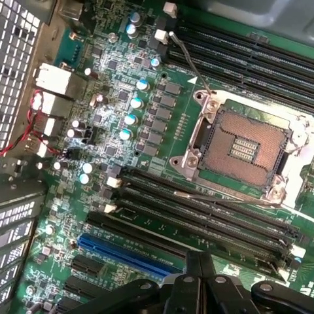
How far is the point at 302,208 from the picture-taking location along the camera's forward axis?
0.20 m

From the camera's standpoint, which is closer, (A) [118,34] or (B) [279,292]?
(B) [279,292]

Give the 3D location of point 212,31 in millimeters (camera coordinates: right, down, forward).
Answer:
(44, -98, 199)

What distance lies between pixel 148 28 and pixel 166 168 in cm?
11.5

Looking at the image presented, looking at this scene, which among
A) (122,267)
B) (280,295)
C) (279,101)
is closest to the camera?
(280,295)

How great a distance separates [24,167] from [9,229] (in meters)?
0.05

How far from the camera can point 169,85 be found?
0.20m

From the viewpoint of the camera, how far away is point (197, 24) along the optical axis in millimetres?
200

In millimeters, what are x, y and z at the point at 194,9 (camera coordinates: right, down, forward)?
(29, -116, 201)

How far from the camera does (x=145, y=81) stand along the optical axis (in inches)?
8.00

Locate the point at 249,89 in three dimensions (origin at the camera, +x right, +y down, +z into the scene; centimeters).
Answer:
(7.2, -5.3, 19.5)

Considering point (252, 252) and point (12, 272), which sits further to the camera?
point (12, 272)

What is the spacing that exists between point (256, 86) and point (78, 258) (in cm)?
20.2

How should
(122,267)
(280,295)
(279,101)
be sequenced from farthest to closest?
(122,267) > (279,101) > (280,295)

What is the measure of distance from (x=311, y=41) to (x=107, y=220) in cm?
21.0

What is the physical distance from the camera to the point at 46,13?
18.4cm

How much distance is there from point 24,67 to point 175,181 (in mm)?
137

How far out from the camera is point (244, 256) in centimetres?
19.4

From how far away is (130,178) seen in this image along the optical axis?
21.5 cm

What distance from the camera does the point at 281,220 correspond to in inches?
7.82

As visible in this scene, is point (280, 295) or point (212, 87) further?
point (212, 87)

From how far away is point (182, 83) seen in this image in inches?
8.15

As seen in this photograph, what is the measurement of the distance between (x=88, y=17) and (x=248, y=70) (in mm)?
131
